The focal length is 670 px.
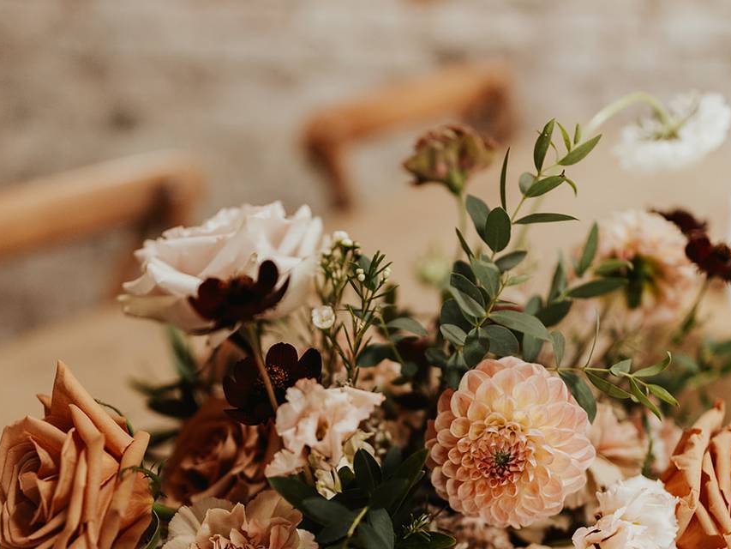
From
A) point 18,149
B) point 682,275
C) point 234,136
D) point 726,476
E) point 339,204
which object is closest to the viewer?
point 726,476

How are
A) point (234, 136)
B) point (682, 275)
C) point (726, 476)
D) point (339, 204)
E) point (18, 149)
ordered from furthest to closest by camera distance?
1. point (234, 136)
2. point (18, 149)
3. point (339, 204)
4. point (682, 275)
5. point (726, 476)

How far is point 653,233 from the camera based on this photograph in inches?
22.0

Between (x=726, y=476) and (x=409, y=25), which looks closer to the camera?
(x=726, y=476)

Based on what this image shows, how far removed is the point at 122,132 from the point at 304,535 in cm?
207

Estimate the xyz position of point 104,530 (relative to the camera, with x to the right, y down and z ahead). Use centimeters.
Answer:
(-15, 15, 38)

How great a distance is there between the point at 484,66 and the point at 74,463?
80.7 inches

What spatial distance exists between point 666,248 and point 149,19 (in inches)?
80.6

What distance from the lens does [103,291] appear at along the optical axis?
7.41 feet

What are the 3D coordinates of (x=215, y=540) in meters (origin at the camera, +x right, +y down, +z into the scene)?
(-0.09, 0.17, 0.41)

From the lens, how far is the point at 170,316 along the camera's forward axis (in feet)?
1.41

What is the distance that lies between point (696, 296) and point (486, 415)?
0.51 metres

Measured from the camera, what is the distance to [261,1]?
93.0 inches

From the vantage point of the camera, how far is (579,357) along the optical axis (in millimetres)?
628

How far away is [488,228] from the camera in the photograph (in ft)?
1.53

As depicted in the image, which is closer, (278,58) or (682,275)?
(682,275)

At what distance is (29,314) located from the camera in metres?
2.19

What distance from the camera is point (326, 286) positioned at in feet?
1.62

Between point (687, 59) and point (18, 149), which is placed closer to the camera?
point (18, 149)

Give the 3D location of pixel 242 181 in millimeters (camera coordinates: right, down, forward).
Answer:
(-460, -346, 2474)

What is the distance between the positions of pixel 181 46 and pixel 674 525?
2.22 metres

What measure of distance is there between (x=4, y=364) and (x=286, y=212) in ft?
2.58

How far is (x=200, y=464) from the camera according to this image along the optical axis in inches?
19.7
